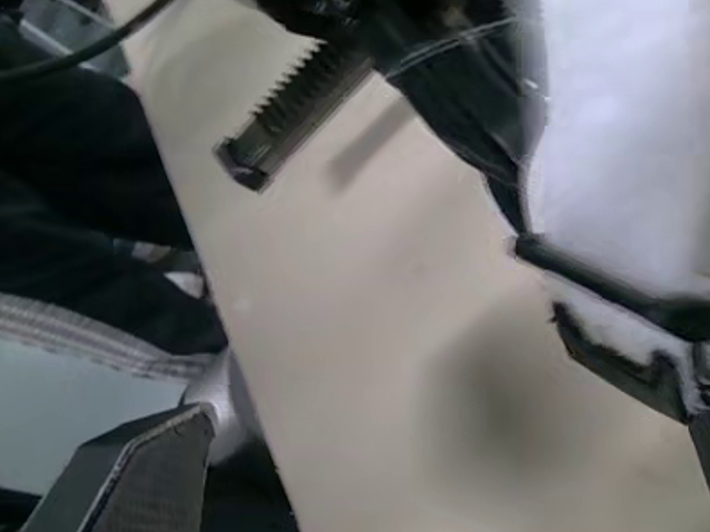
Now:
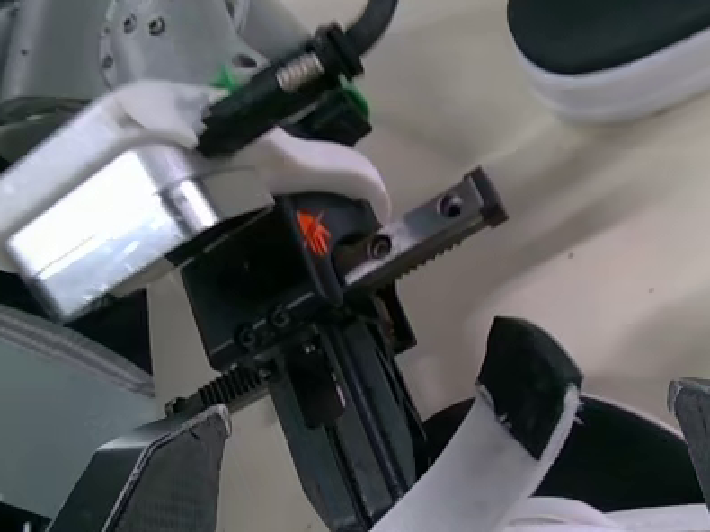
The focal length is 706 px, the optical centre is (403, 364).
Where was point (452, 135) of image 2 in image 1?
out of view
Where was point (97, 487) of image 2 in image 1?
on the gripper
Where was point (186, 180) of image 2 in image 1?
out of view
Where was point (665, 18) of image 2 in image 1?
out of view
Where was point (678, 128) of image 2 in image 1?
out of view
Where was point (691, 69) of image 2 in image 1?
out of view
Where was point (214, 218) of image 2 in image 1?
out of view
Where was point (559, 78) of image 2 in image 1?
out of view
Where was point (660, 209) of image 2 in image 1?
out of view
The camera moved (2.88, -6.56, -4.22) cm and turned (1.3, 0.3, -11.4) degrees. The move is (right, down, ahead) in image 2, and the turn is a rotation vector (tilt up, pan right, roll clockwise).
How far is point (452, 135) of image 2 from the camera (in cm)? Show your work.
Match in image 1: out of view, so can't triangulate
Depth by eye ≈ 27.2 cm
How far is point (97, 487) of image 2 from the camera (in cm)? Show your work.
Match in image 1: it moves with the camera, so can't triangulate
Depth by eye ≈ 7.3 cm
